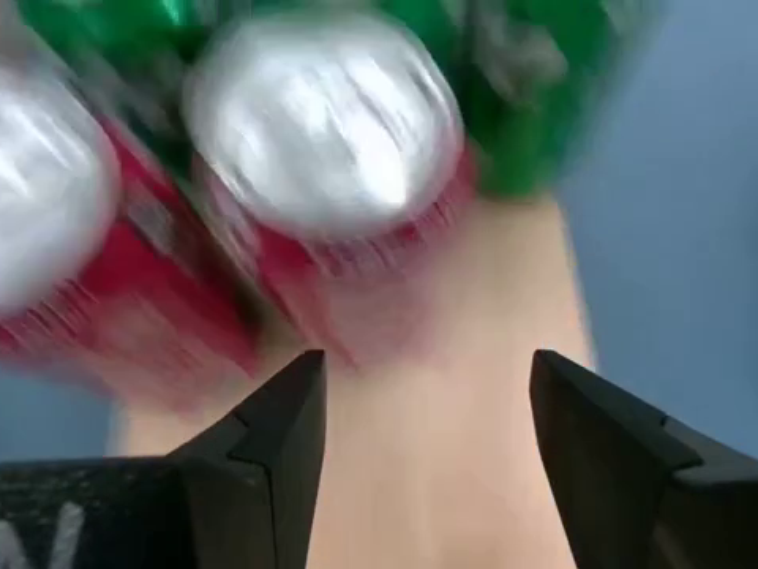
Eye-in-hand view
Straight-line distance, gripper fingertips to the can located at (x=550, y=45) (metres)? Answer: Approximately 0.102 m.
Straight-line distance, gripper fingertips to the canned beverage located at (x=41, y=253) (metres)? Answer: Approximately 0.083 m.
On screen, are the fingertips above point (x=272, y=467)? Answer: Yes.
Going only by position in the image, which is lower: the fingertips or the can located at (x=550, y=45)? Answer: The fingertips.
